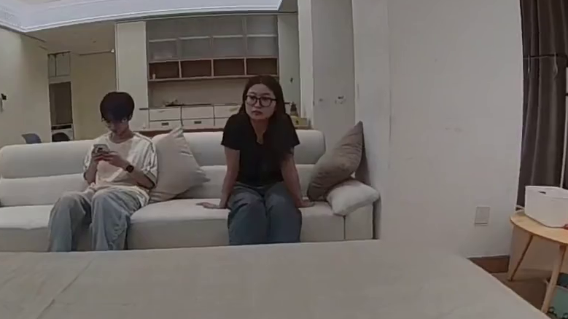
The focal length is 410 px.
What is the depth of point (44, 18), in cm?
521.2
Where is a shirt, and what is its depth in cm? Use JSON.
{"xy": [258, 167], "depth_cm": 218.3}
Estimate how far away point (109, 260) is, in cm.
116.9
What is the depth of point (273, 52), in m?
5.508
